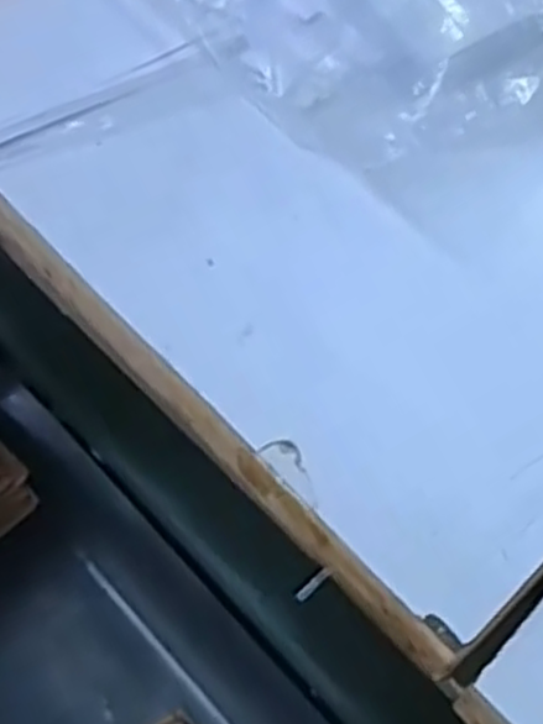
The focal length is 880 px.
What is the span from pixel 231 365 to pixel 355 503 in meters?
0.046

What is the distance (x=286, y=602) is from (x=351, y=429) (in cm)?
46.5

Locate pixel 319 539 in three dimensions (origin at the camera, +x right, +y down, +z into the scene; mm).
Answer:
(12, 39, 198)

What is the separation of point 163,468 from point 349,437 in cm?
51.5

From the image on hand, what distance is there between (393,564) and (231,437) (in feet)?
0.159

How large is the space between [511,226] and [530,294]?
20 mm

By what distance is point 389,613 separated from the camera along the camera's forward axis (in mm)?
190

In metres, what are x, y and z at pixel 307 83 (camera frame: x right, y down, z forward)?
(0.011, -0.081, 0.256)

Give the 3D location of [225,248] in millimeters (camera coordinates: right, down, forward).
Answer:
(-11, -30, 237)

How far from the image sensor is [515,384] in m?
0.210

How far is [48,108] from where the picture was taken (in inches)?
10.30

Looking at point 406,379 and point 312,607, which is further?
point 312,607

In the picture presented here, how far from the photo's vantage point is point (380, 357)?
0.218 metres

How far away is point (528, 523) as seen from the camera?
0.192m

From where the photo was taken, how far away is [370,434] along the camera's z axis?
209mm

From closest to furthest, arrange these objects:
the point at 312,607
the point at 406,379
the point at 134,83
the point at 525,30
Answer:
the point at 406,379 < the point at 525,30 < the point at 134,83 < the point at 312,607

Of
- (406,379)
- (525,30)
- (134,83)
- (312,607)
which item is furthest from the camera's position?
(312,607)

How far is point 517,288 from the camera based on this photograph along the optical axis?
22.1cm

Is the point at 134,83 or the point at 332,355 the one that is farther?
the point at 134,83

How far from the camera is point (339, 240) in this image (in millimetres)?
234

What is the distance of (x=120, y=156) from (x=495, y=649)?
16.5 cm

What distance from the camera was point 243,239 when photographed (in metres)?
0.238

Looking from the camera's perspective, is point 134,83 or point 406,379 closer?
point 406,379
